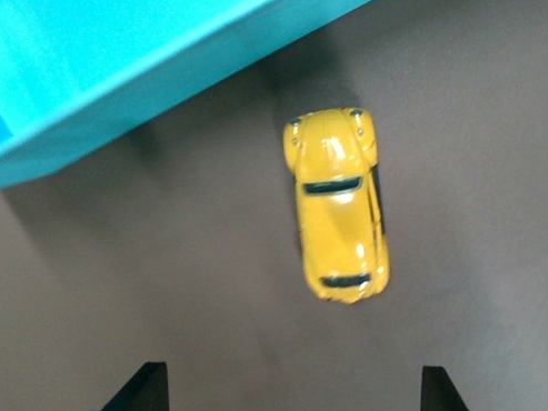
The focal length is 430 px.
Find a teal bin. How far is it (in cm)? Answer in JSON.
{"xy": [82, 44], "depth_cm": 23.8}
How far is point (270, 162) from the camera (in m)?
0.24
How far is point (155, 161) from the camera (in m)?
0.25
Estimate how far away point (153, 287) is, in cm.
26.9
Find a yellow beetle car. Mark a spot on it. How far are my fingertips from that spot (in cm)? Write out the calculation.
Where the fingertips would meet: pixel (295, 389), depth ≈ 16.4 cm
Yellow beetle car: pixel (330, 143), depth ≈ 21.6 cm
Ahead = object depth - fingertip depth = 21.6 - 16.4 = 5.2 cm
Right of the fingertips ≈ 1.4 cm
Down from the fingertips ≈ -10.4 cm
Straight-line distance = √(ahead² + right² + down²) = √(5.2² + 1.4² + (-10.4)²) = 11.7 cm
